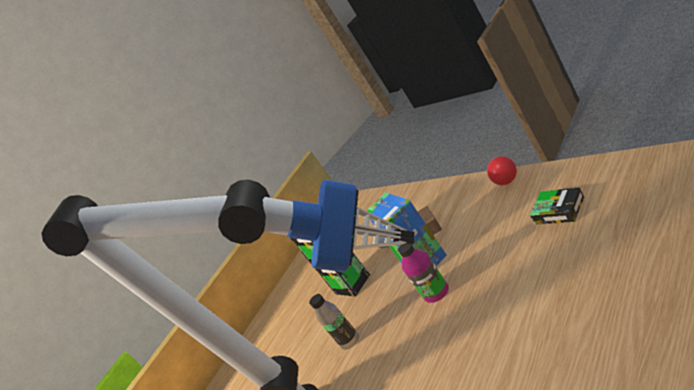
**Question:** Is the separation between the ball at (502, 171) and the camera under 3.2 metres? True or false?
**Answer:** True.

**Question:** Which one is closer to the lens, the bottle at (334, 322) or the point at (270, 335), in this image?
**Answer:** bottle at (334, 322)

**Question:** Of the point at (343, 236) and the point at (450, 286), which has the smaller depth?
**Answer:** point at (343, 236)

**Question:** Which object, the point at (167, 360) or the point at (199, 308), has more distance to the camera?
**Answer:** point at (167, 360)

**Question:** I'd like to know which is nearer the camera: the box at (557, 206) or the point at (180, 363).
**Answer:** box at (557, 206)

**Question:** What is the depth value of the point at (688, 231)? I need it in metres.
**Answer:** 1.13

